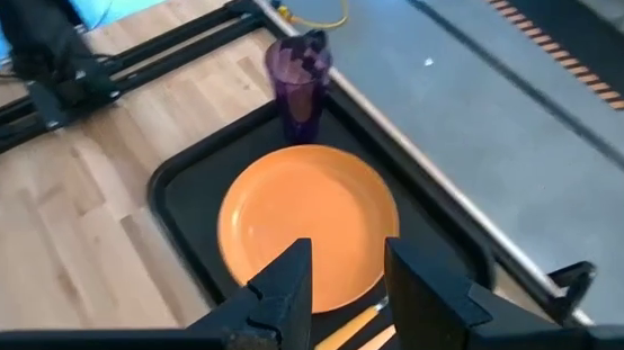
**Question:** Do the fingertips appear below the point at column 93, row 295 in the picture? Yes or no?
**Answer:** No

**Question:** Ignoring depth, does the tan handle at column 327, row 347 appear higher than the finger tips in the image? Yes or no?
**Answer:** No

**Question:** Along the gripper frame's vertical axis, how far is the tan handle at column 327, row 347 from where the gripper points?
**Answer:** Down: 29.7 cm

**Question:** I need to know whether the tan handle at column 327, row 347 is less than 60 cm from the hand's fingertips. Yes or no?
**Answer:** Yes

